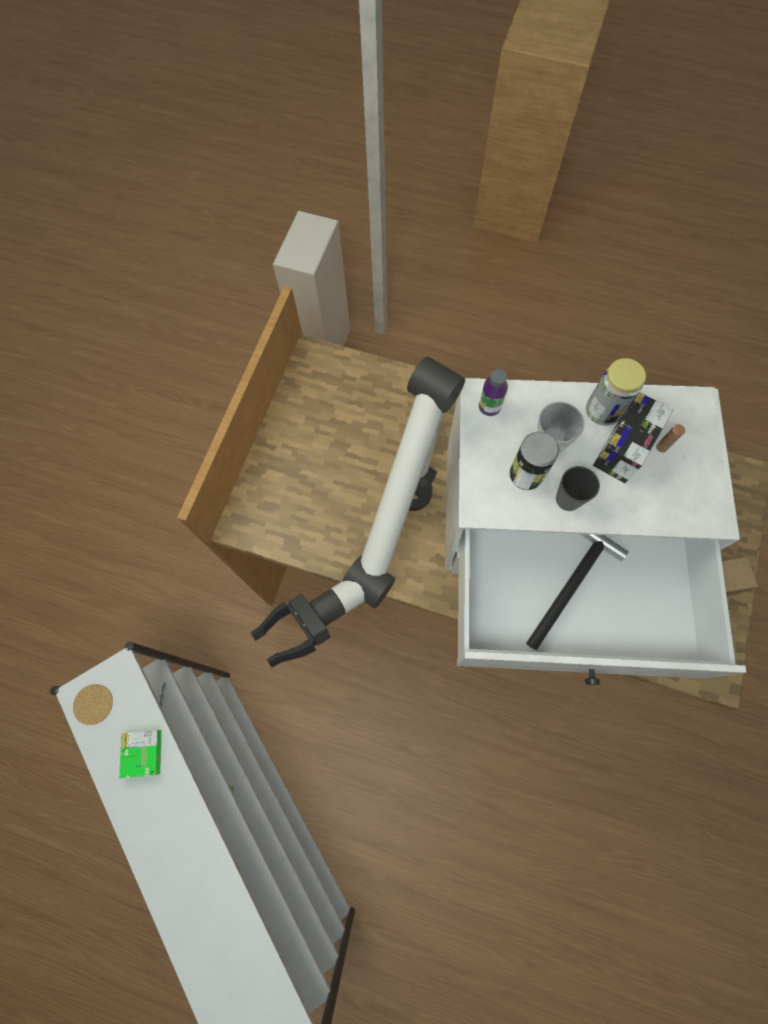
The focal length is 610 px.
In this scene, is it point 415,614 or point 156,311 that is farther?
point 156,311

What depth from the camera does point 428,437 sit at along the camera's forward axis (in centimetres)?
111.4

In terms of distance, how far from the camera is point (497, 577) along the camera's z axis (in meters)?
1.264

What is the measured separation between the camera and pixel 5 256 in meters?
2.797

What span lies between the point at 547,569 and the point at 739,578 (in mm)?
453

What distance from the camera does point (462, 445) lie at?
119.0 centimetres

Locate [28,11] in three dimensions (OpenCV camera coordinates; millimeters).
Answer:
(-1955, -2752, 3352)

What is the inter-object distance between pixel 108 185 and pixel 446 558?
269.4 centimetres

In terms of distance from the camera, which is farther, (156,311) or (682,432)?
(156,311)

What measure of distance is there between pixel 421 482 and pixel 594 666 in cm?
52.8

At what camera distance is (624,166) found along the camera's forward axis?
9.566 feet

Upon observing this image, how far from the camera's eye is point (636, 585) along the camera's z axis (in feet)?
4.114

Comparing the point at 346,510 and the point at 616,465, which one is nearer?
the point at 616,465

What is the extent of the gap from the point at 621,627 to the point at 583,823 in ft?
3.643

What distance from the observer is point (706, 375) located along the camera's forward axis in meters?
2.534

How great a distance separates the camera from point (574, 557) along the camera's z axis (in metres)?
1.276

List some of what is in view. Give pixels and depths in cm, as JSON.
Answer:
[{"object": "jar", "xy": [615, 391], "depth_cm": 108.8}, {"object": "box", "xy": [633, 438], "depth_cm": 109.6}]

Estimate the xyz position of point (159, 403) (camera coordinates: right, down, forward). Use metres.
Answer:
(-0.932, -0.450, 2.531)
